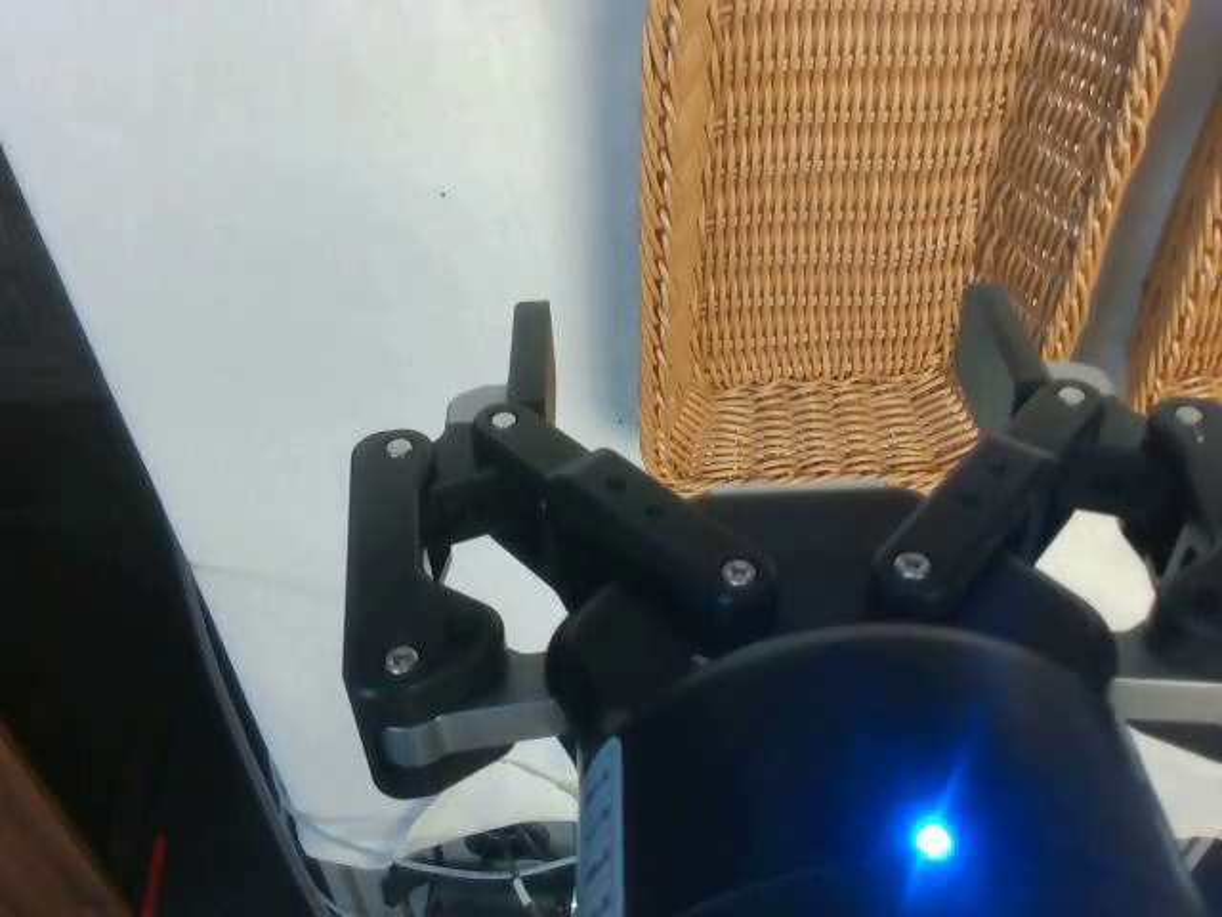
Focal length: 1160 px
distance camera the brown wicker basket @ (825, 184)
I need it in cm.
About 52.6 cm

